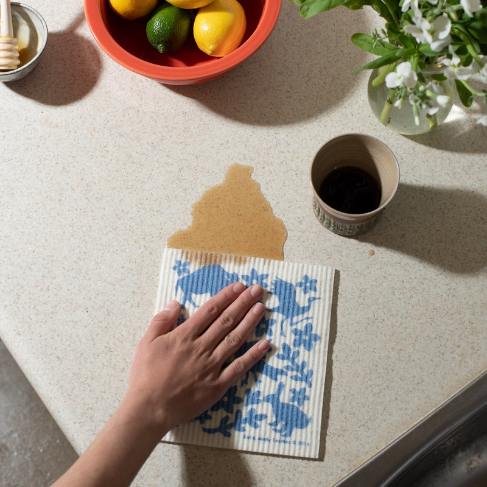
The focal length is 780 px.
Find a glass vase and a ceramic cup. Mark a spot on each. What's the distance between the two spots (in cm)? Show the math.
Glass vase: pixel (405, 109), depth ≈ 77.4 cm
Ceramic cup: pixel (361, 160), depth ≈ 75.8 cm
Difference in the image plane ≈ 7.1 cm
Depth difference = 77.4 − 75.8 = 1.6 cm
Distance = √(difference in the image plane² + depth difference²) = √(7.1² + 1.6²) = 7.3 cm
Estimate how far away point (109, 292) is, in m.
0.791
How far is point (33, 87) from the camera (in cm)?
83.7
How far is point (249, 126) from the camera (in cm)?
82.2
